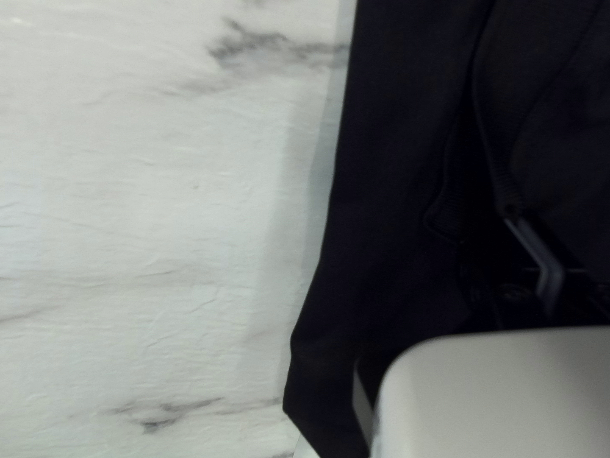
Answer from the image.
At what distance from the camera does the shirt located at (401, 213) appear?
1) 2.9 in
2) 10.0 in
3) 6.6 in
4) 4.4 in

3) 6.6 in

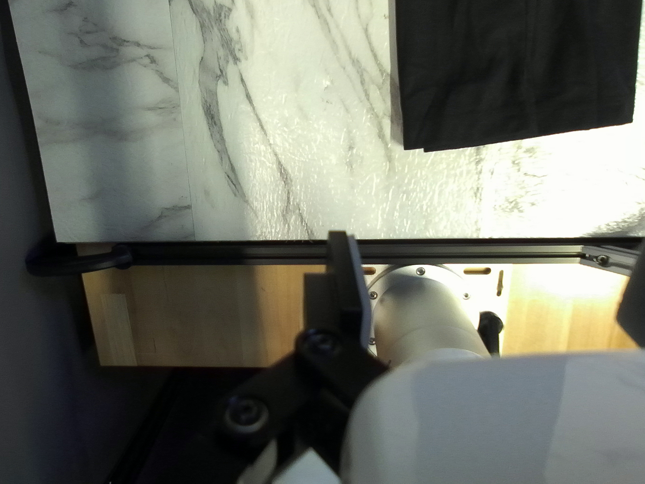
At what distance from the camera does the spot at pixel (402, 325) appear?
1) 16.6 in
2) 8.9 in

1) 16.6 in

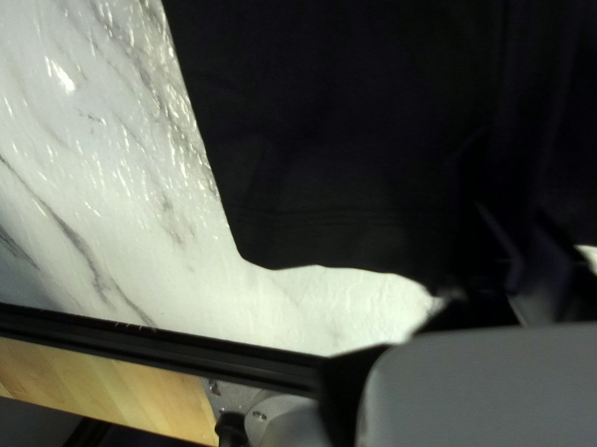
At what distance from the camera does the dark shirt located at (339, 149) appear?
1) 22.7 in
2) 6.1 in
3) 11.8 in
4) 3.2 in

2) 6.1 in

